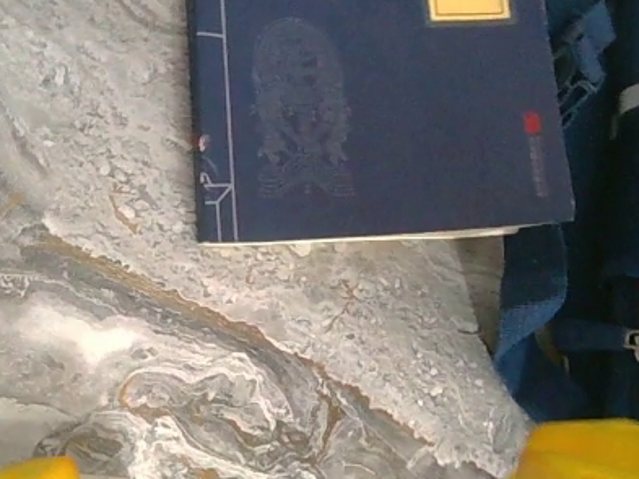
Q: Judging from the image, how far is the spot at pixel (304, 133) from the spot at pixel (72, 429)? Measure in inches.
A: around 4.7 in
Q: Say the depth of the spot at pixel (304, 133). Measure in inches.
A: around 8.6 in
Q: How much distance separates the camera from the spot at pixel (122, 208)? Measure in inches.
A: around 7.6 in
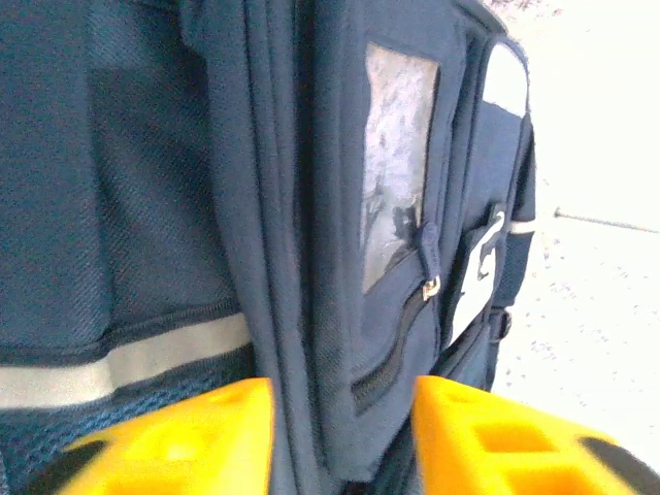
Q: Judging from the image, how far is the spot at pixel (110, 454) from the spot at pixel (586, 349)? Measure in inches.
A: around 31.0 in
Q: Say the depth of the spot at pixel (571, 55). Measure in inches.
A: around 13.3 in
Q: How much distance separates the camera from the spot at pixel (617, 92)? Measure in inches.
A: around 14.3 in
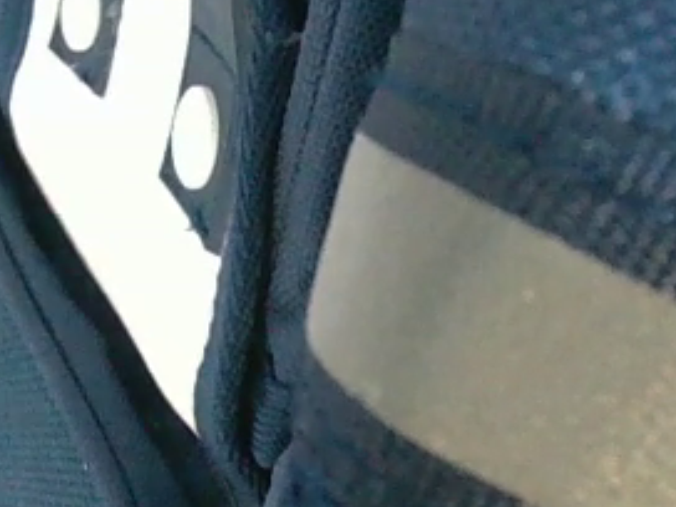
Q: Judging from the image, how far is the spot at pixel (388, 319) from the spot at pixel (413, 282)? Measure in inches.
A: around 0.1 in
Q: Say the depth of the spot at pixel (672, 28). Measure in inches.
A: around 1.8 in
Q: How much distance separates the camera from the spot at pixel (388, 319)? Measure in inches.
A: around 2.1 in
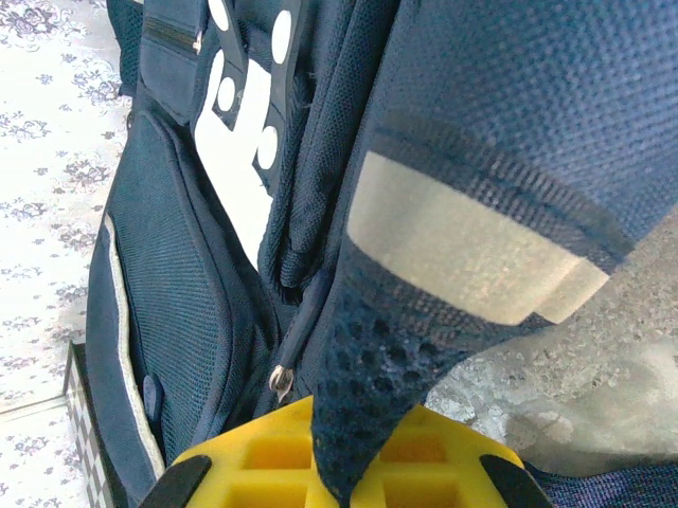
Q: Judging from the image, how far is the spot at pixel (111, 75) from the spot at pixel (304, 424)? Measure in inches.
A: around 19.4 in
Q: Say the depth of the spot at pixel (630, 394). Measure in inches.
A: around 5.4 in
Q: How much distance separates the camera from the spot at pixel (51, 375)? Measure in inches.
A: around 29.9 in
